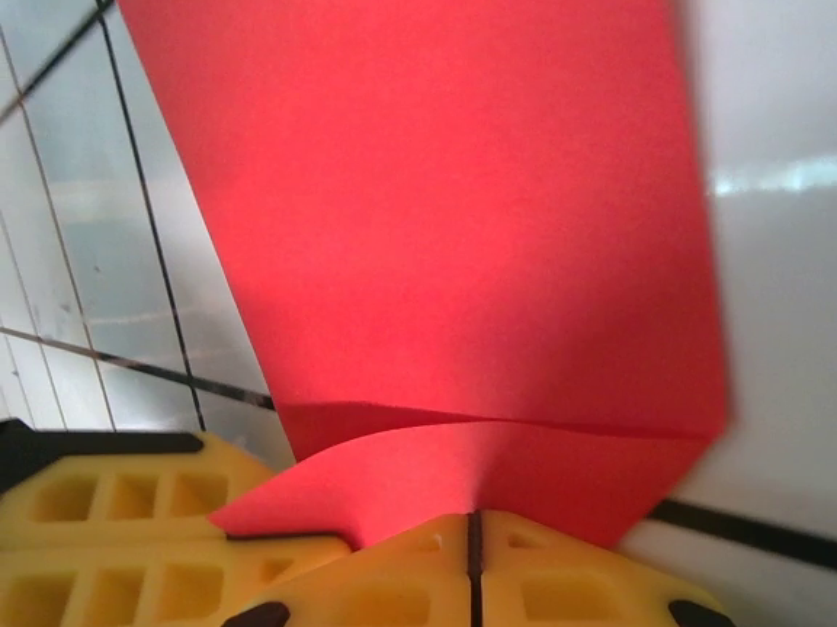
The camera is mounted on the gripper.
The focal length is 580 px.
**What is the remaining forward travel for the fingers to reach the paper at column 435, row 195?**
0.012 m

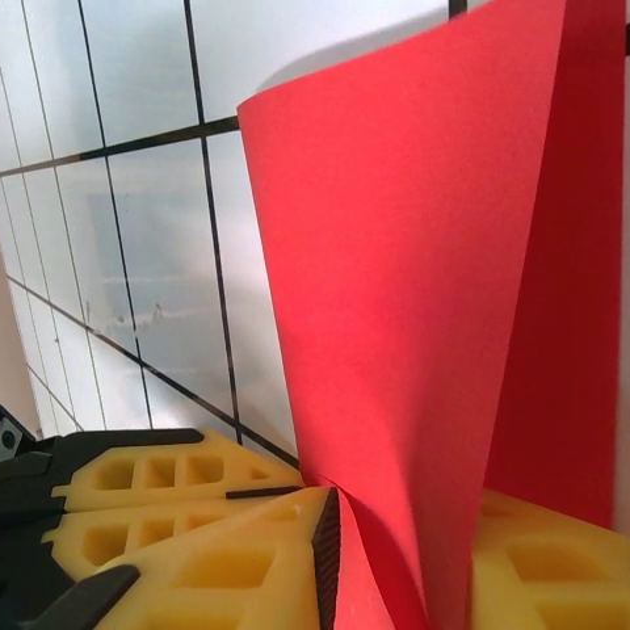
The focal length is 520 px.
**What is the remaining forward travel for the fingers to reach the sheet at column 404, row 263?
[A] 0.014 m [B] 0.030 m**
[A]

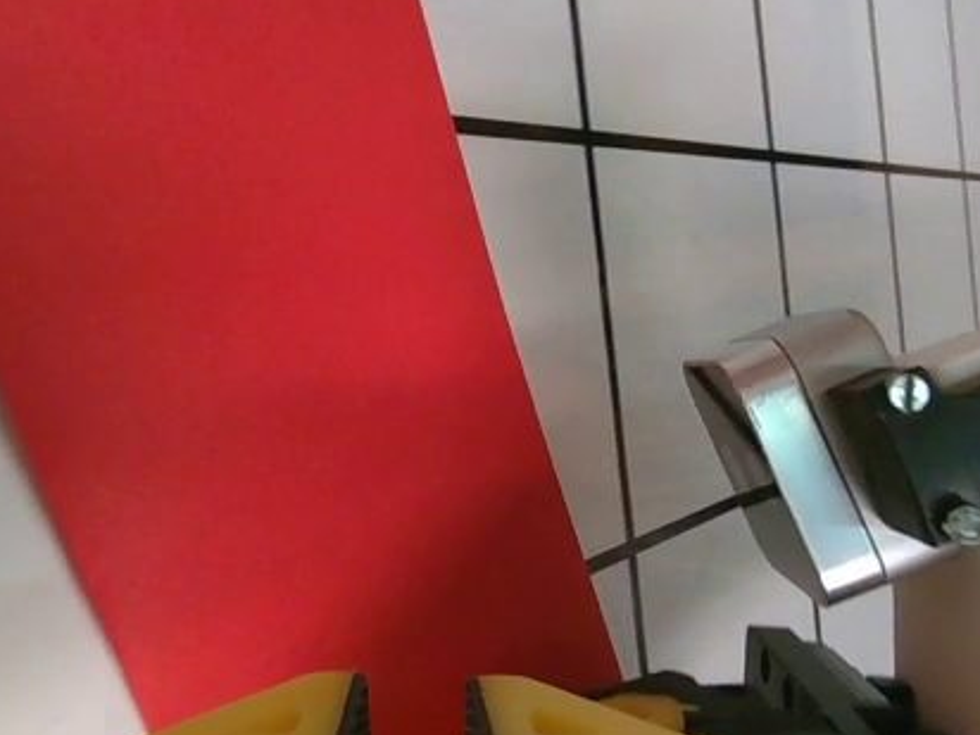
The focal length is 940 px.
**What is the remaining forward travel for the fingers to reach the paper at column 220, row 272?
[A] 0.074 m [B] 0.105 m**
[A]

